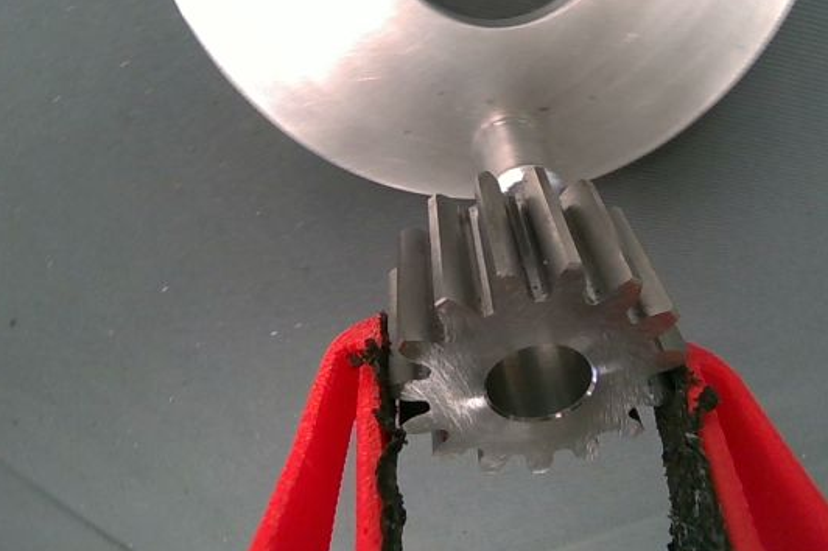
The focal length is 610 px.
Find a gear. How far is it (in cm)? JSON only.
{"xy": [534, 333], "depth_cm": 7.7}
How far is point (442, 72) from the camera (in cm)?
13.2
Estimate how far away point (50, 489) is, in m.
0.20
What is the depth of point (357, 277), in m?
0.17
